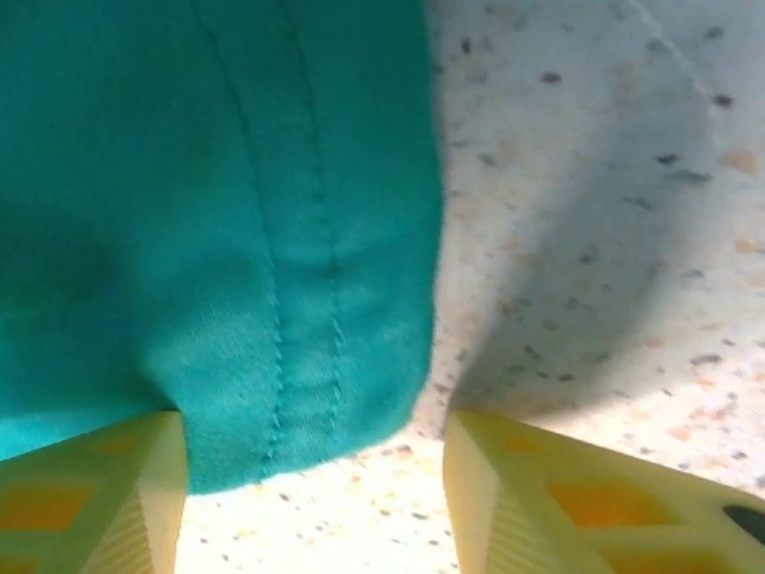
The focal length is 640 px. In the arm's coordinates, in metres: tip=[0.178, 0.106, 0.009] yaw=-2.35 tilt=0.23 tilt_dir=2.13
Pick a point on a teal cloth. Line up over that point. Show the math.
Teal cloth: pixel (114, 164)
Where the gripper would land: (314, 442)
Error right in the picture ≈ -0.019 m
Error up in the picture ≈ 0.050 m
Picture right, in the arm's axes = (cos(yaw), sin(yaw)) = (cos(-2.35), sin(-2.35)) = (-0.703, -0.711)
Picture up, in the arm's axes = (-sin(yaw), cos(yaw)) = (0.711, -0.703)
Move = error right × picture right + error up × picture up = -0.019 × (-0.703, -0.711) + 0.050 × (0.711, -0.703) = (0.049, -0.022) m
Target = tip + move = (0.178, 0.106) + (0.049, -0.022) = (0.227, 0.084) m
Distance to move = √(0.049² + (-0.022)²) = 0.054 m
Lined up before moving (within 0.02 m)? 0.054 ≥ 0.02, so no
